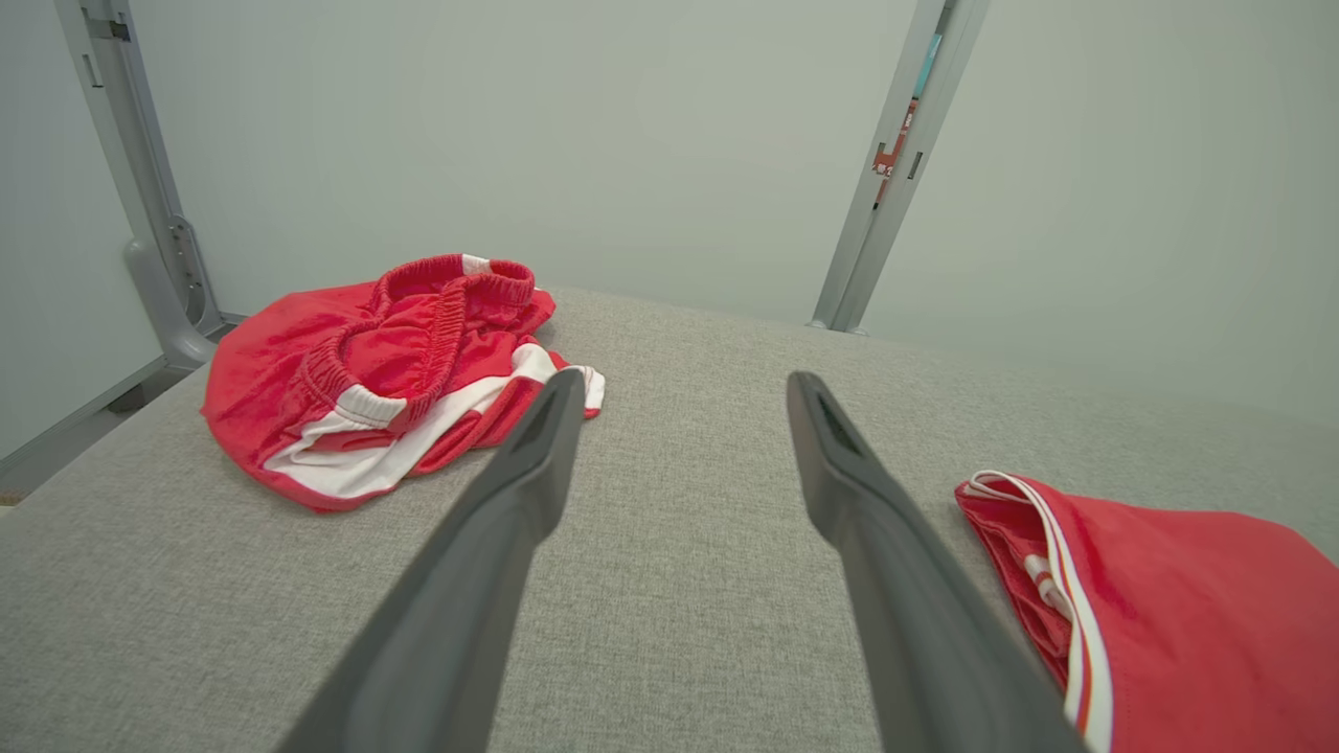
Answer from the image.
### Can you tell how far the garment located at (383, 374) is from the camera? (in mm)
Estimated at 245 mm.

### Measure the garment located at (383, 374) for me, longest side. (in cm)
19.6 cm end to end.

